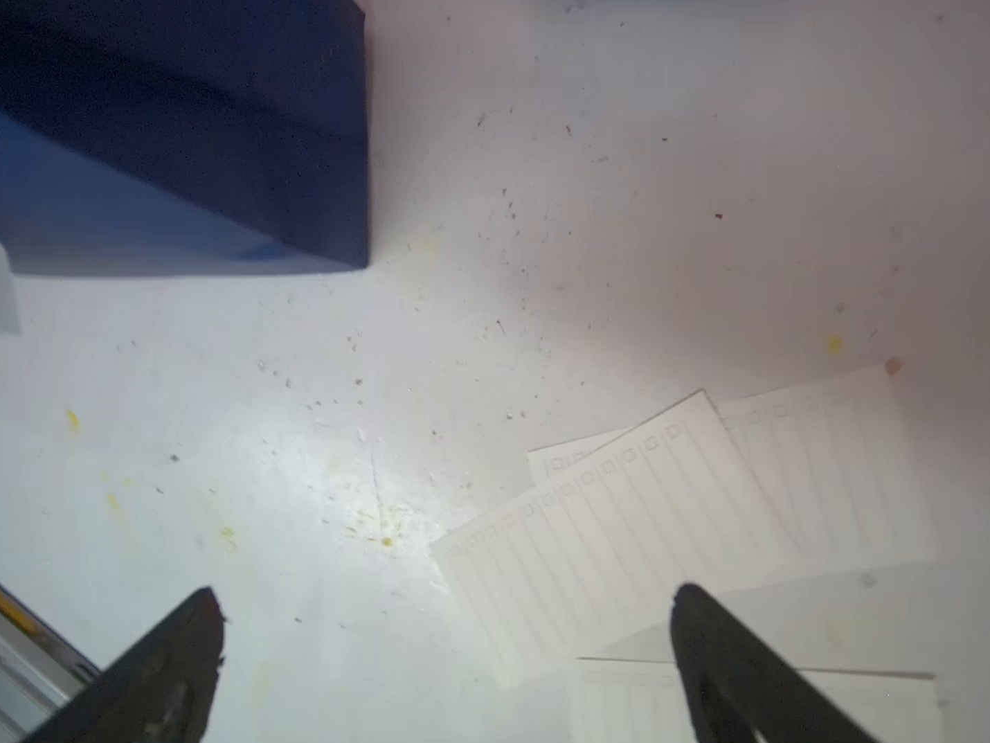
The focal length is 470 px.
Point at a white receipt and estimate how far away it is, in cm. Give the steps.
Pixel: (568, 568)
Opposite edges: (477, 629), (753, 477)
Span in pixels = sqrt((753 - 477)^2 + (629 - 477)^2) = 315 px
Actual span: about 13.9 cm
Depth = focal length * actual span / span in pixels = 470 * 13.9 / 315 = 20.7 cm
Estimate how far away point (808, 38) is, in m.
0.184
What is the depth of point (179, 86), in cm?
12.6
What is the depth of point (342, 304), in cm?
23.6
